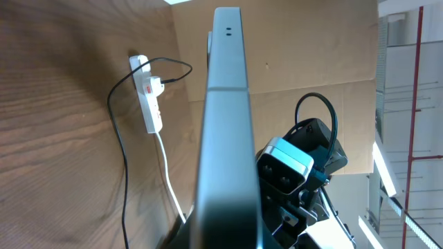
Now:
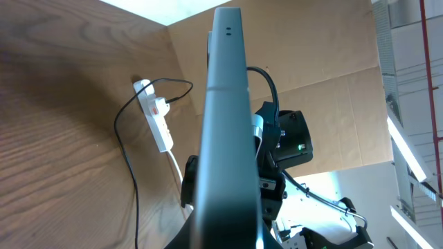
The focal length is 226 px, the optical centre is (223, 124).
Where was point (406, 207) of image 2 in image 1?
[373, 218]
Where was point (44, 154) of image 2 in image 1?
[25, 116]
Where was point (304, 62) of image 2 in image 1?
[304, 64]
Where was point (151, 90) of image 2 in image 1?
[147, 67]
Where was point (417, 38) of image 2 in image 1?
[409, 60]
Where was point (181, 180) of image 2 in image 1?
[165, 166]
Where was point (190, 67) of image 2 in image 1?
[189, 51]
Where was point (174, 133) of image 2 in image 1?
[165, 116]
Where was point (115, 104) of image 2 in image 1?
[110, 75]
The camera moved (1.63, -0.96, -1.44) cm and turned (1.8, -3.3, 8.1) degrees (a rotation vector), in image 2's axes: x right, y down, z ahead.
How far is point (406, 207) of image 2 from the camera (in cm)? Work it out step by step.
Match in image 1: (373, 218)
Lens distortion: small
Without the rotation = (373, 218) rotated by (-1.8, 3.3, -8.1) degrees = (408, 206)
Disparity in x = 408 - 406 = 2 px, too small to triangulate
Depth by eye ~ 349.2 cm
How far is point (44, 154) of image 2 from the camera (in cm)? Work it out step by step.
Match in image 1: (25, 116)
Lens distortion: small
Without the rotation = (25, 116) rotated by (-1.8, 3.3, -8.1) degrees = (48, 149)
Disparity in y = 149 - 154 = -5 px, too small to triangulate
Depth by eye ~ 31.9 cm
